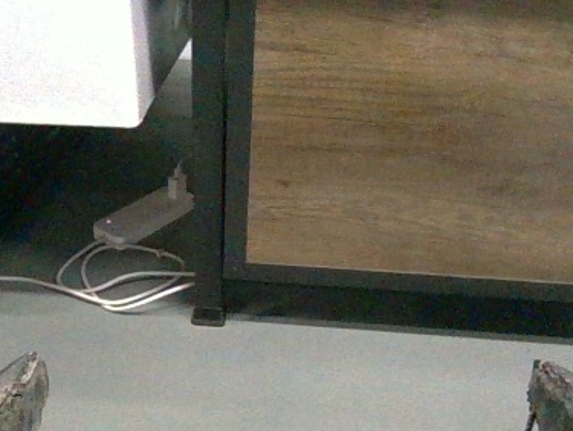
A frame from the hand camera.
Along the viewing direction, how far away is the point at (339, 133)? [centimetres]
74.7 cm
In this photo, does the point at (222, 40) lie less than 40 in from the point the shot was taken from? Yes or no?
Yes
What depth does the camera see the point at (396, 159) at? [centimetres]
76.1 cm
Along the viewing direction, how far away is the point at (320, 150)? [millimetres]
757 mm
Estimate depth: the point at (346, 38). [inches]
27.3 in
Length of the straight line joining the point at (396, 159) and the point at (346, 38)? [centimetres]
15.9 cm
